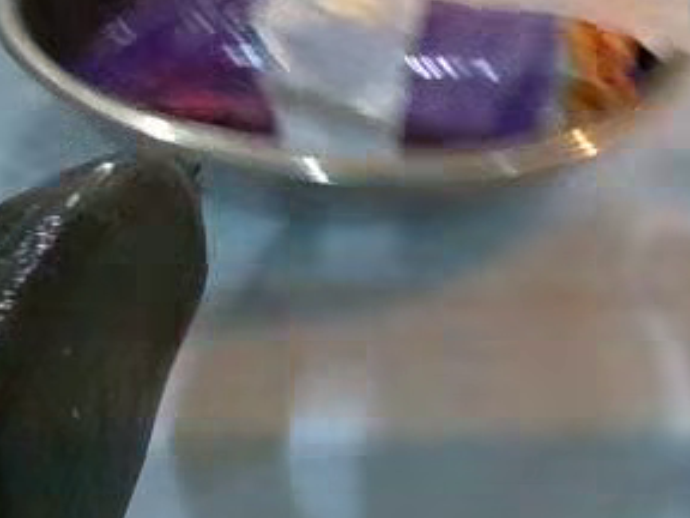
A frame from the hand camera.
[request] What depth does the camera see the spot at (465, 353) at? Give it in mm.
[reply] 186 millimeters
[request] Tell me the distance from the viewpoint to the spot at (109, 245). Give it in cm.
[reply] 8.2 centimeters
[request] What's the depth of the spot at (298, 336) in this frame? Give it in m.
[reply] 0.187 meters
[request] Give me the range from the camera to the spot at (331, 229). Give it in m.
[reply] 0.208 meters
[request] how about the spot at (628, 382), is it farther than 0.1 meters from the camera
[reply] yes
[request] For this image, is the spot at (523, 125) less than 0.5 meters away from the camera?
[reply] yes
